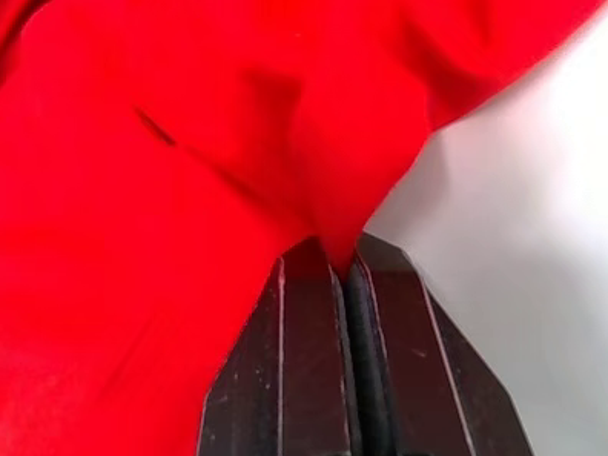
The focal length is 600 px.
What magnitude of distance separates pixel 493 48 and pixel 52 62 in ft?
0.286

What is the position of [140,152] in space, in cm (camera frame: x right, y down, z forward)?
(-3.1, -1.4, 11.4)

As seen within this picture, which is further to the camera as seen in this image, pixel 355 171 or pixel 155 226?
pixel 155 226

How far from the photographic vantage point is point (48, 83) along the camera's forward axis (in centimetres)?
12.0

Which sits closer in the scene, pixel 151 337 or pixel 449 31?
pixel 449 31

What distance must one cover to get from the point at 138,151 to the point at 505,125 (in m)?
0.067

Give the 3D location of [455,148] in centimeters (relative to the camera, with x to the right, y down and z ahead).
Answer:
(2.4, -1.3, 9.4)

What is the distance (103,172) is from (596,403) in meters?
0.094

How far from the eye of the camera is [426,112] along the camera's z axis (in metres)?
0.081

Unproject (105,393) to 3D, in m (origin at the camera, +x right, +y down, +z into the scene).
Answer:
(-0.038, 0.032, 0.117)

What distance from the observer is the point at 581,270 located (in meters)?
0.090

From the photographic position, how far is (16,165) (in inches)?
4.90

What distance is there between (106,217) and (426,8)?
73 mm

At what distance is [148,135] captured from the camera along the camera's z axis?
114 mm

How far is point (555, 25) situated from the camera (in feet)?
0.255

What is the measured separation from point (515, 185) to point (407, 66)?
1.04 inches

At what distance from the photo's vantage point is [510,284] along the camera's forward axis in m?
0.094

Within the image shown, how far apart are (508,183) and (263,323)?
4.6 centimetres

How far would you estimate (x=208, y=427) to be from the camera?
0.062 metres

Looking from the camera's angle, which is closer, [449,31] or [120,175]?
[449,31]

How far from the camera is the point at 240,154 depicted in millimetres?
97
